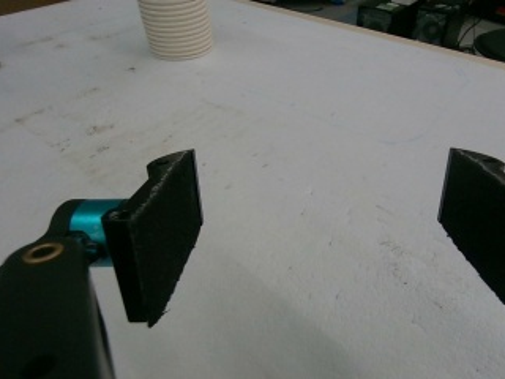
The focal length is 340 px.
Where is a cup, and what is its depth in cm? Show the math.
Pixel: (175, 19)
Opposite edges: (145, 30), (210, 30)
Apparent size = 210 - 145 = 65 px
Actual size ~ 6.8 cm
Distance from the camera = focal length * actual size / apparent size = 340 * 6.8 / 65 = 35.6 cm
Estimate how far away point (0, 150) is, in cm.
26.0
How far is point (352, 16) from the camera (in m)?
2.604
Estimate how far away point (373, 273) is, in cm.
18.2
